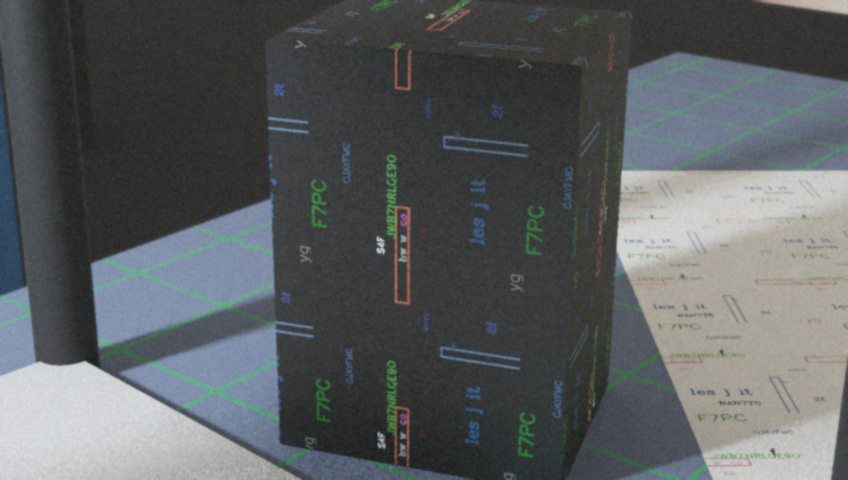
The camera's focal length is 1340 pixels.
(1) At what distance from the camera does the box near <446, 230> appear? In cm, please.
Solution: 35.5
(2) Please report the distance between the lens and the surface at <157, 448>. In cm, please.
Solution: 38.0
(3) Depth to the surface at <362, 52>, please. In cm, please.
Solution: 34.5
(4) i need the depth for the surface at <190, 264>
In cm, please.
Solution: 52.6
(5) Depth reading at the surface at <259, 192>? In cm, please.
Solution: 301.1
(6) camera to the surface at <23, 479> distance pls
In cm, please.
Solution: 36.4
(7) Depth to the surface at <212, 134>, please. In cm, please.
Solution: 341.9
